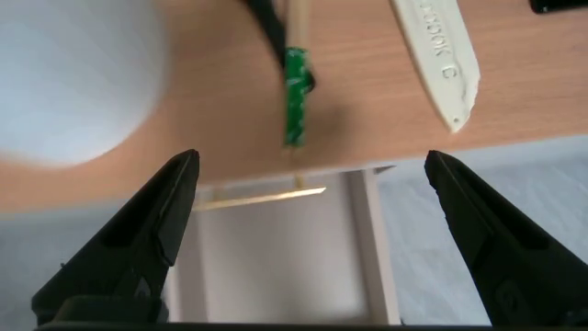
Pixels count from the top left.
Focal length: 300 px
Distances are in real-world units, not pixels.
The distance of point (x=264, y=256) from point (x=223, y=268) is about 3.4 in.
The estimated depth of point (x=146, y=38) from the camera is 8.5 in.
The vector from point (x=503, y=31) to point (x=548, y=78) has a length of 2.0 in.
